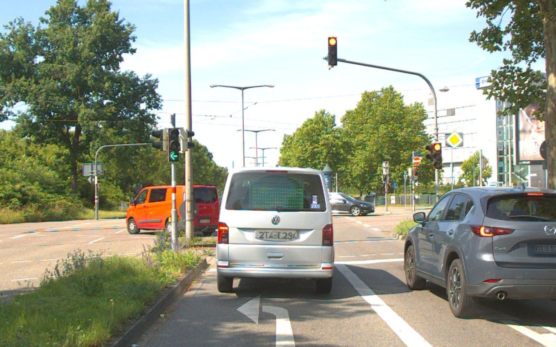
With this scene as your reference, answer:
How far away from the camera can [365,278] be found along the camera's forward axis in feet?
41.3

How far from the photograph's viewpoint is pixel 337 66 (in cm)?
2030

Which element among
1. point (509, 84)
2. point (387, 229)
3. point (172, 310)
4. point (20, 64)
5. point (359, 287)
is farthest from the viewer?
point (20, 64)

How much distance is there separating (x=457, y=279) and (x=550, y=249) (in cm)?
149

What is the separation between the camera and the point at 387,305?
949 centimetres

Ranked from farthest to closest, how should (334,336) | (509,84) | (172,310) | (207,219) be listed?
(207,219) > (509,84) > (172,310) > (334,336)

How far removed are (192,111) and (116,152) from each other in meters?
45.4

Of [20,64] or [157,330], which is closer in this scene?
[157,330]

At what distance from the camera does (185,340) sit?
7.18m

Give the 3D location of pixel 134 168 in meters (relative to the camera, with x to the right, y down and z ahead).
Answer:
(-14.70, -0.47, 69.49)

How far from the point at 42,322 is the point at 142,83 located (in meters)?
67.0

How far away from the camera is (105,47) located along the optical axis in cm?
6879

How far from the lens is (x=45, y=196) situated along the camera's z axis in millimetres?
51032

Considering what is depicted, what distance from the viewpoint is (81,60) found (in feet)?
220

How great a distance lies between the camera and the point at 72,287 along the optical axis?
926cm

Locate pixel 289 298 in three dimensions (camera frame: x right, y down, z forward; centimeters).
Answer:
(17, 178, 1007)

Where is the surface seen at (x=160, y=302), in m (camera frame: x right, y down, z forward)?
(-1.54, 1.61, 8.82)

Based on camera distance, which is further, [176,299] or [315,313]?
[176,299]

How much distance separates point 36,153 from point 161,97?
14185 millimetres

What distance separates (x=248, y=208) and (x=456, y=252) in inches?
118

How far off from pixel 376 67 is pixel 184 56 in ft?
19.5

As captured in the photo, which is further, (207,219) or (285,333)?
(207,219)

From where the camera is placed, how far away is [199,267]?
13.3m
